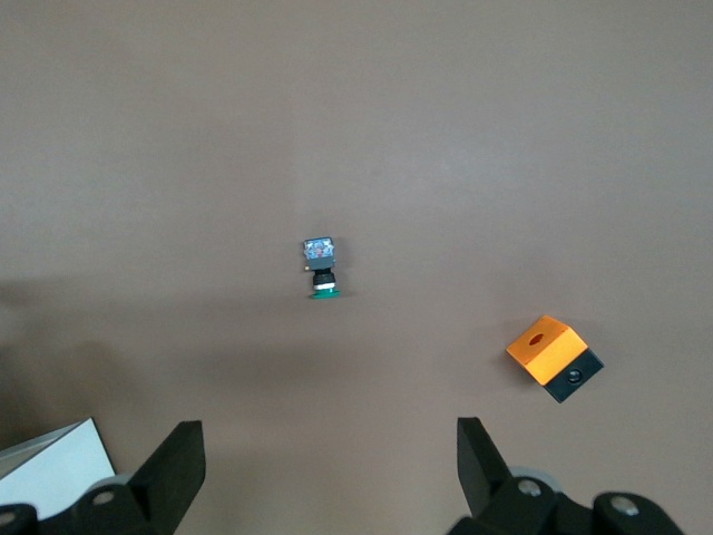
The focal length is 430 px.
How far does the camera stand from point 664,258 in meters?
0.57

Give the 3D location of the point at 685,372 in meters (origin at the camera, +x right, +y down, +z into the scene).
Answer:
(0.450, 0.142, 0.587)

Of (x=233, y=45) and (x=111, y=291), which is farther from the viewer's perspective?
(x=111, y=291)

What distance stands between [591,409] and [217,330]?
530 millimetres

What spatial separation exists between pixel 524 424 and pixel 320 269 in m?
0.36

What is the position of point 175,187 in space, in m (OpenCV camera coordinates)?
(-0.245, -0.109, 0.573)

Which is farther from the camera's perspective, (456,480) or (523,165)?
(456,480)

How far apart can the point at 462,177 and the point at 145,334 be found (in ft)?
1.58

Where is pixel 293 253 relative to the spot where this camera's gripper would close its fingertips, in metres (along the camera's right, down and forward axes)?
(-0.077, -0.081, 0.416)

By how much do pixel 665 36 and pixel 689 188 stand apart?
195 millimetres

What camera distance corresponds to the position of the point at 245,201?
57.3cm

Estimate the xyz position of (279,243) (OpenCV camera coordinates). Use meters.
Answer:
(-0.107, -0.034, 0.579)

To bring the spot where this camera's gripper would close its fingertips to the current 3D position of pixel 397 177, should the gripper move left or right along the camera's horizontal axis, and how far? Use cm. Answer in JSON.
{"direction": "right", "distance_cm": 6.1}

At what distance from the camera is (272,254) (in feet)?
1.90

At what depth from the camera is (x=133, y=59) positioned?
0.56 meters

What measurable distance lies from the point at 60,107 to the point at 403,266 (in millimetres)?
501

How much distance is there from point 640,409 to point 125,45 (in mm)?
849

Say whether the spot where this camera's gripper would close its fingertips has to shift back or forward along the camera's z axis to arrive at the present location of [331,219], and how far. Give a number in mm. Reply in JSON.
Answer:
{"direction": "forward", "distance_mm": 410}

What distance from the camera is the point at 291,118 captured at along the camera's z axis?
56.0 centimetres

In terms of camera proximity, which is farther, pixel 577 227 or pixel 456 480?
pixel 456 480

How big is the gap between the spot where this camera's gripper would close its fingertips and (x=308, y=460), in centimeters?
50.1

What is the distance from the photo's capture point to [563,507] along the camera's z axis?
0.10 meters

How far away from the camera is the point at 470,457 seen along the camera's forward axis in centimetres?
13.2

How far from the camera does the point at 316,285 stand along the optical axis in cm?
55.8

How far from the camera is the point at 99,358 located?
60.1 centimetres
